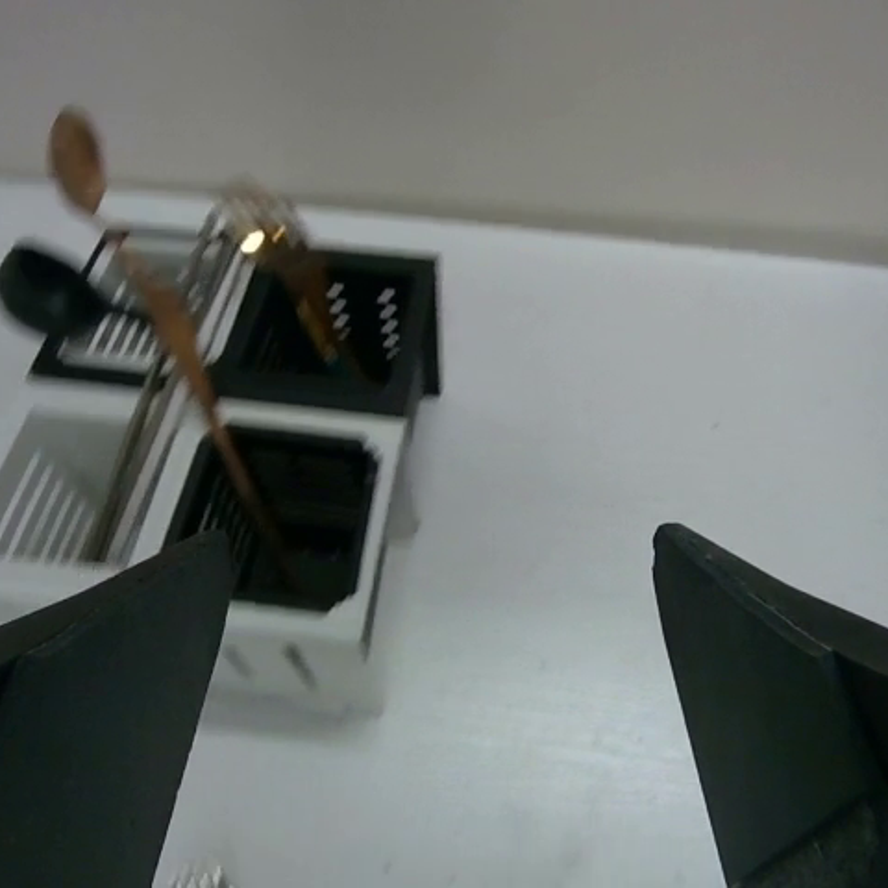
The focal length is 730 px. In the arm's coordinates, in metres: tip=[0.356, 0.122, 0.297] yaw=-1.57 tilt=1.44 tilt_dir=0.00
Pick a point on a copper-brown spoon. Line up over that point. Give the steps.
Copper-brown spoon: at (74, 147)
Going straight down, the gripper lands at: (456, 767)
Offset right in the picture ≈ -0.195 m
Offset up in the picture ≈ 0.272 m
Picture right, in the arm's axes = (cos(yaw), sin(yaw)) = (cos(-1.57), sin(-1.57)) = (0.001, -1.000)
Picture up, in the arm's axes = (-sin(yaw), cos(yaw)) = (1.000, 0.001)
Move = offset right × picture right + offset up × picture up = -0.195 × (0.001, -1.000) + 0.272 × (1.000, 0.001) = (0.272, 0.195) m
Target = tip + move = (0.356, 0.122) + (0.272, 0.195) = (0.628, 0.317) m
Length of the move = √(0.272² + 0.195²) = 0.335 m
Already lined up (within 0.02 m)? 0.335 ≥ 0.02, so no
